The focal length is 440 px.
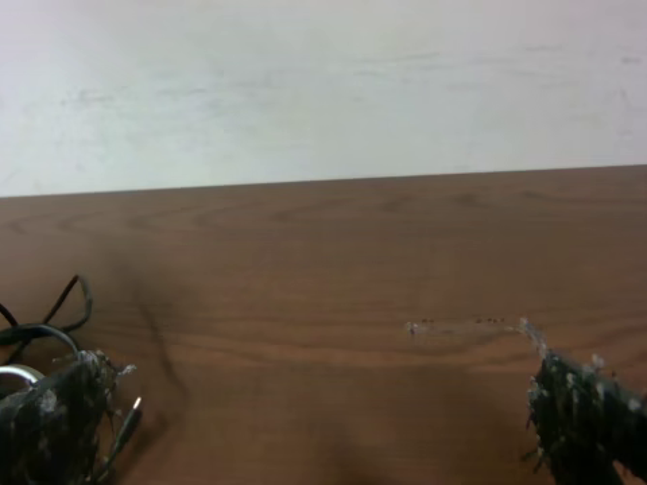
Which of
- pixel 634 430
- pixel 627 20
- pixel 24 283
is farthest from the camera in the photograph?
pixel 627 20

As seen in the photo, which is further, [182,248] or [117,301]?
[182,248]

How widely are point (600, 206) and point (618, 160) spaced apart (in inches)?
4.99

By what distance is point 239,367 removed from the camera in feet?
1.098

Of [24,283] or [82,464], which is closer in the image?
[82,464]

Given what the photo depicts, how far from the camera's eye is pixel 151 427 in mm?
294

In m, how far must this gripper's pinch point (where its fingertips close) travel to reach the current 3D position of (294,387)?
0.230

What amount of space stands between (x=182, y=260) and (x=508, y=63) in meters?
0.447

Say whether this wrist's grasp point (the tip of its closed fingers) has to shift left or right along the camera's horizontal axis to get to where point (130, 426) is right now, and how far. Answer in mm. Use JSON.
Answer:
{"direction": "left", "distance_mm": 129}

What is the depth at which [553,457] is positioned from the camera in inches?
3.27

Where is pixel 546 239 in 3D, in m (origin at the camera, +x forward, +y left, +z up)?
(0.447, -0.224, 0.003)

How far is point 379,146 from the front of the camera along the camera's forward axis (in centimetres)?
59.5

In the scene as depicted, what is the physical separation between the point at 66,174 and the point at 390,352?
59.8 centimetres

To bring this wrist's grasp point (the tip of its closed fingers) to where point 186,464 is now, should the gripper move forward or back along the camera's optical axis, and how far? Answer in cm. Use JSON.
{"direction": "forward", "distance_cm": 17.3}

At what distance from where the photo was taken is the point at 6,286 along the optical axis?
1.521 ft

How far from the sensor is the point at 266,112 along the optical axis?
58.9cm

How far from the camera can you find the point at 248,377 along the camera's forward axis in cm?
32.4

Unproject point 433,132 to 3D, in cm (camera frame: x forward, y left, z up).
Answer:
(57.9, -14.4, 14.4)

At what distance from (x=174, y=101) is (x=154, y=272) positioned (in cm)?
26.5

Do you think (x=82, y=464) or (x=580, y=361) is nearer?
(x=82, y=464)

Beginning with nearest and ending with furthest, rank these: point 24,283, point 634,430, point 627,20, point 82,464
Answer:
point 634,430 → point 82,464 → point 24,283 → point 627,20

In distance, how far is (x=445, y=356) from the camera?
0.327m

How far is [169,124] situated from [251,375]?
1.390 ft

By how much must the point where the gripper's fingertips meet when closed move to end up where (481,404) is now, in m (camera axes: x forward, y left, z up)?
(0.194, -0.107, -0.072)

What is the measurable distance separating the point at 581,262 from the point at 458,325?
14.8cm

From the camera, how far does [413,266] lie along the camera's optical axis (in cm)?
42.9

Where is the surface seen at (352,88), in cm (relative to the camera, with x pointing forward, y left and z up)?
(56.1, -3.7, 19.8)
